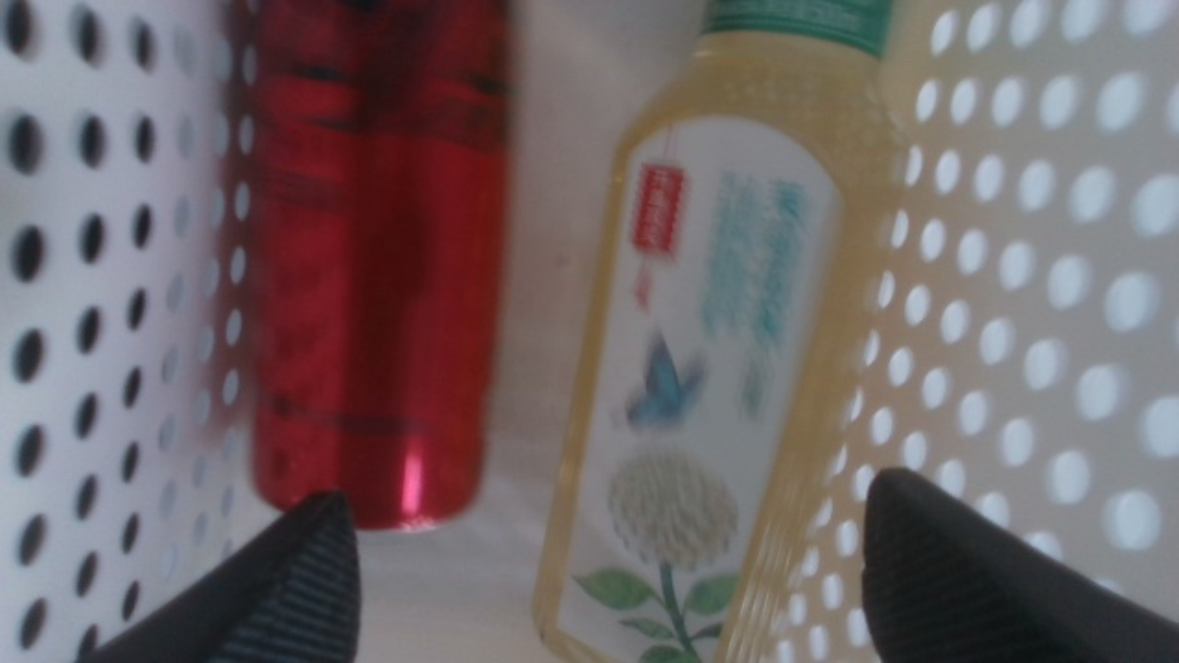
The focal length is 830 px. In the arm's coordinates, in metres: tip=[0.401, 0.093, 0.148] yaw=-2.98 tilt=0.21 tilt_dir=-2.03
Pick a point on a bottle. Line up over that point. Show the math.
Bottle: pixel (759, 159)
Going straight down, the gripper lands at: (550, 352)
Offset right in the image ≈ 0.040 m
Offset up in the image ≈ 0.053 m
Image right, in the arm's axes = (cos(yaw), sin(yaw)) = (cos(-2.98), sin(-2.98)) = (-0.987, -0.161)
Image up, in the arm's axes = (-sin(yaw), cos(yaw)) = (0.161, -0.987)
Move = offset right * image right + offset up * image up = 0.040 * (-0.987, -0.161) + 0.053 * (0.161, -0.987) = (-0.031, -0.059) m
Target = tip + move = (0.401, 0.093) + (-0.031, -0.059) = (0.370, 0.034) m
Length of the move = sqrt((-0.031)^2 + (-0.059)^2) = 0.067 m
Already lined up (within 0.02 m)? 0.067 >= 0.02, so no
